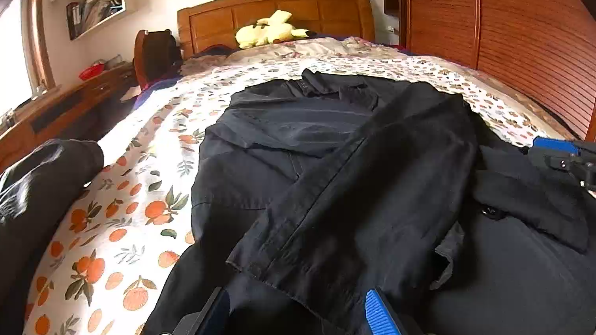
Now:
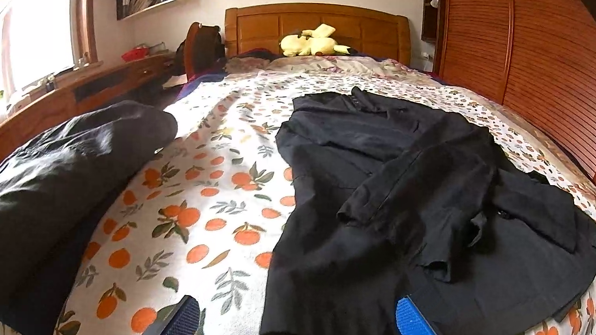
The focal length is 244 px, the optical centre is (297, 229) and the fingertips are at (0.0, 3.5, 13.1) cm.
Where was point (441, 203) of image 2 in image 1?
[395, 214]
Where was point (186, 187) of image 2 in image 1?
[101, 230]
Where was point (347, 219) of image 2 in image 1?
[237, 271]
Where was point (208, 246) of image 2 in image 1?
[102, 312]
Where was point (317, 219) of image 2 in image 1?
[202, 273]
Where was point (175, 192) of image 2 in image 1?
[89, 238]
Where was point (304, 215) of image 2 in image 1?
[186, 268]
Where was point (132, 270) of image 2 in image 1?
out of view
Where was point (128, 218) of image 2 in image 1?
[53, 274]
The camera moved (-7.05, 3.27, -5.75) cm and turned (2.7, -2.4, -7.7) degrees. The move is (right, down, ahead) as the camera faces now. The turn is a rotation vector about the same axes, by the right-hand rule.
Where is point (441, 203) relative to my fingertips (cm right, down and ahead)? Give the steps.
Match in image 1: (395, 214)
Lens distortion: too large to triangulate
Estimated depth ≈ 20.7 cm
Right of the camera ≈ 14.1 cm
Down from the camera ≈ -2.6 cm
Offset = (right, down, depth) − fingertips = (14.1, -2.6, 20.7) − (0.0, 3.5, 13.1) = (14.1, -6.1, 7.6) cm
If I closed now, would that point be between the fingertips? no
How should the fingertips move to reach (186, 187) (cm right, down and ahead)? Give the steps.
Match in image 1: (101, 230)
Lens distortion: too large to triangulate
Estimated depth ≈ 26.5 cm
Right of the camera ≈ -13.2 cm
Down from the camera ≈ -5.0 cm
Offset = (right, down, depth) − fingertips = (-13.2, -5.0, 26.5) − (0.0, 3.5, 13.1) = (-13.2, -8.5, 13.4) cm
If I closed now, would that point be between the fingertips? no
